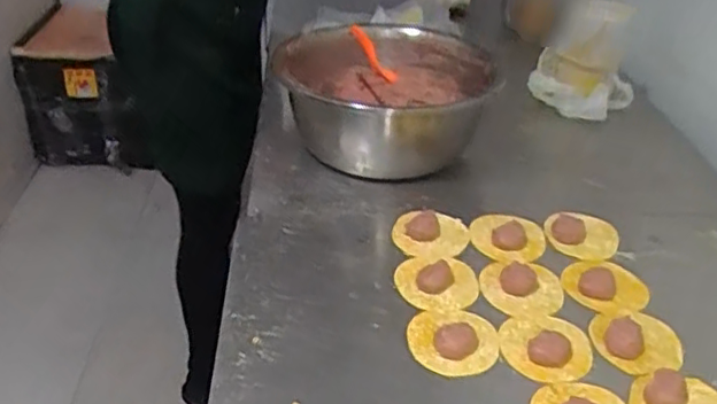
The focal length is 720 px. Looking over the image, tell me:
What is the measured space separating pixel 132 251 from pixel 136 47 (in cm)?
95.7

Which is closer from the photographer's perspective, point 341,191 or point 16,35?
point 341,191

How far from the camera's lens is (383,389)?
0.600 m

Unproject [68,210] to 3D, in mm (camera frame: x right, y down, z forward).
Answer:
(-883, 26, 2186)

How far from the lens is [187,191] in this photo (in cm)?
139.5

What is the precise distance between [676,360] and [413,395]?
24.1cm

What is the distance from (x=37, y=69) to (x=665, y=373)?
210.3 cm

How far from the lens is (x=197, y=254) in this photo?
1.443 meters

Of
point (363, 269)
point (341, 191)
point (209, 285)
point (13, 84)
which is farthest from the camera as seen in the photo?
point (13, 84)

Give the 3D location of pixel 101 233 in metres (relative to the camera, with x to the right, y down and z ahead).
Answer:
(-0.770, 0.095, 2.153)

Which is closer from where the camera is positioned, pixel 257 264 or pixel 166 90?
pixel 257 264

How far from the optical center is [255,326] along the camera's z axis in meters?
0.662

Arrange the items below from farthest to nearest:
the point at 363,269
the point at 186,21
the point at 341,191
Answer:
the point at 186,21 → the point at 341,191 → the point at 363,269

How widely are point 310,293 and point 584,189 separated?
490mm

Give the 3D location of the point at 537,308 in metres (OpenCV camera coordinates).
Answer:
(0.171, 0.102, 0.689)

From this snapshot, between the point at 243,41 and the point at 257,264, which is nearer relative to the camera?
the point at 257,264

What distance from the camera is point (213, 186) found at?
1.335 m

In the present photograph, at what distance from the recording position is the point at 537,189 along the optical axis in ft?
3.686

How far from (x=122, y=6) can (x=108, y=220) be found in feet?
3.472

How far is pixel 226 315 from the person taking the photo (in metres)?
0.678

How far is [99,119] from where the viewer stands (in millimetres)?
2230

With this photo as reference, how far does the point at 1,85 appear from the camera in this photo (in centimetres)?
217.0

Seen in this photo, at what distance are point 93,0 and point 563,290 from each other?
6.828 ft
